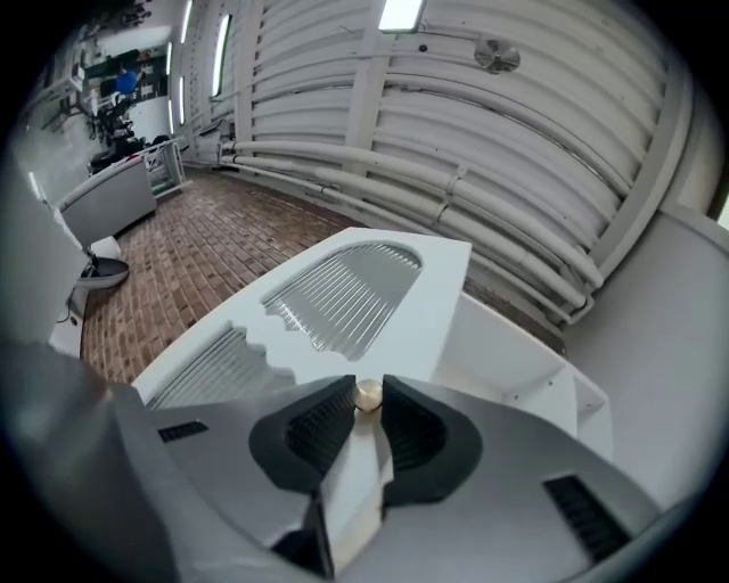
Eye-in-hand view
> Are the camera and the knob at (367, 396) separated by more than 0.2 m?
No
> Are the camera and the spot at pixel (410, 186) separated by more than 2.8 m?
No
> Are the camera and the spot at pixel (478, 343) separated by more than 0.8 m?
No
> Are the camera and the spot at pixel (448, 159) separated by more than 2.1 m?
No
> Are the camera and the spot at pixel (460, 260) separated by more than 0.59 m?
No
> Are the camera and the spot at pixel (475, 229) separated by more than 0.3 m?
Yes
